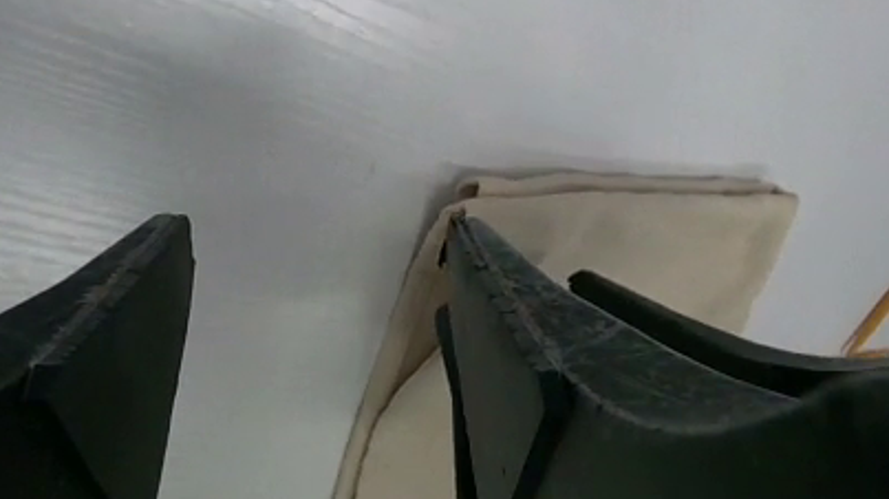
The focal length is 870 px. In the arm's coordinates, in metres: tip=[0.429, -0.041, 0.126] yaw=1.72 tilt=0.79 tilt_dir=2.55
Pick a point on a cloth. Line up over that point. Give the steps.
Cloth: at (691, 243)
Where the gripper would land: (99, 81)
Offset right in the picture ≈ 0.285 m
Offset up in the picture ≈ -0.130 m
Picture right, in the arm's axes = (cos(yaw), sin(yaw)) = (cos(1.72), sin(1.72)) = (-0.149, 0.989)
Picture up, in the arm's axes = (-sin(yaw), cos(yaw)) = (-0.989, -0.149)
Move = offset right × picture right + offset up × picture up = 0.285 × (-0.149, 0.989) + (-0.130) × (-0.989, -0.149) = (0.086, 0.301) m
Target = tip + move = (0.429, -0.041) + (0.086, 0.301) = (0.515, 0.260) m
Length of the move = √(0.086² + 0.301²) = 0.313 m
Lined up already (within 0.02 m)? 0.313 ≥ 0.02, so no
